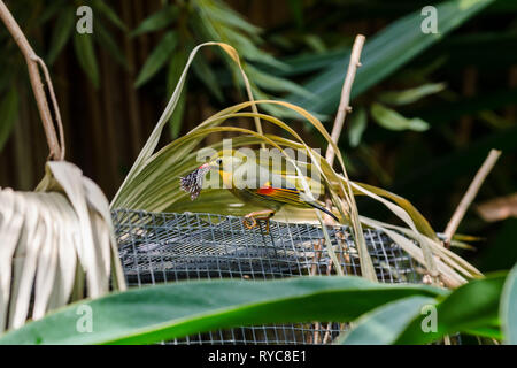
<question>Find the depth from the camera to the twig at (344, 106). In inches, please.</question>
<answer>41.6</answer>
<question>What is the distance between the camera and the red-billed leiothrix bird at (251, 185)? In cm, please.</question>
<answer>94.7</answer>
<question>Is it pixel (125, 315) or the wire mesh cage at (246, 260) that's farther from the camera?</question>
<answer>wire mesh cage at (246, 260)</answer>
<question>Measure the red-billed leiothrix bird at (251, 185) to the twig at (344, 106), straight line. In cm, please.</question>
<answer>17.3</answer>
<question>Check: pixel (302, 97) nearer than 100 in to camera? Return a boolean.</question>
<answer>True</answer>
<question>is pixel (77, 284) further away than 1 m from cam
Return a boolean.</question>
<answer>False</answer>
